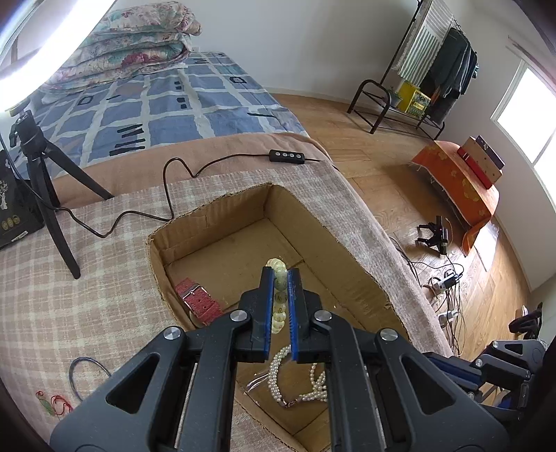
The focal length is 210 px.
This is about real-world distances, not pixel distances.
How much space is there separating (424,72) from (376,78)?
0.52 meters

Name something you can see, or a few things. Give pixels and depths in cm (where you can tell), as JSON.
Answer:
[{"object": "white pearl necklace", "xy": [299, 379]}, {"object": "thin hoop", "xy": [85, 376]}, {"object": "black tripod", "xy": [38, 174]}, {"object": "open cardboard box", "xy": [222, 212], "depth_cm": 23.4}, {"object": "pale green bead bracelet", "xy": [280, 289]}, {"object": "red watch strap", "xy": [198, 301], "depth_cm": 15.3}]

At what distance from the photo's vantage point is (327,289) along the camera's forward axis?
253 mm

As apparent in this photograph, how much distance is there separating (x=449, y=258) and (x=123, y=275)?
1313mm

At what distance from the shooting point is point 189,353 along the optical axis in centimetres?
6.2

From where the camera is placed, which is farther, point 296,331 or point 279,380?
point 279,380

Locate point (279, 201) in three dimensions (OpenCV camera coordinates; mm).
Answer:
(1, -22, 266)

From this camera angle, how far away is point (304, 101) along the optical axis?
148.1cm

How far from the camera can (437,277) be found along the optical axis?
773 millimetres

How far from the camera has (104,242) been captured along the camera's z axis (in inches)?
8.16

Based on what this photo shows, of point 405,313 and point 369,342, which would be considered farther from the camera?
point 405,313

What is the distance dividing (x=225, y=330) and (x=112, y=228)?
0.25 metres

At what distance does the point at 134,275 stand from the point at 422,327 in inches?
15.99

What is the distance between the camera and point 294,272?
0.11 meters

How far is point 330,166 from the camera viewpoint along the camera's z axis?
39.8 centimetres

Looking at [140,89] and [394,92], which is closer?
[140,89]

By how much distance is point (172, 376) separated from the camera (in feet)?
0.15

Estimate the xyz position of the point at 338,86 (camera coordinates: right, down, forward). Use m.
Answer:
(0.524, -1.183, 1.585)
